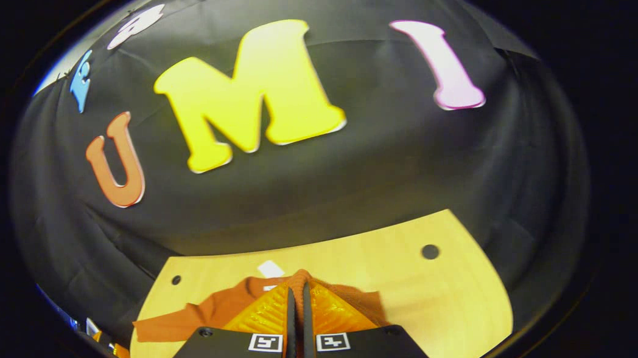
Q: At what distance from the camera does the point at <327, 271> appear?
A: Approx. 48.0 centimetres.
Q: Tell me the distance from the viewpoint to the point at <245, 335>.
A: Approx. 5.5 centimetres.
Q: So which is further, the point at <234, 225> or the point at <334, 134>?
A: The point at <234, 225>.
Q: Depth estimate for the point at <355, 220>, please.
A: Approx. 55.1 centimetres.
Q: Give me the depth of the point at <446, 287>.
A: Approx. 33.5 centimetres.
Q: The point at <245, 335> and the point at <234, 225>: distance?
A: Approx. 51.7 centimetres.
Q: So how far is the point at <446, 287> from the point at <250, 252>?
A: Approx. 61.8 centimetres.
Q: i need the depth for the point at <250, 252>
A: Approx. 59.8 centimetres.
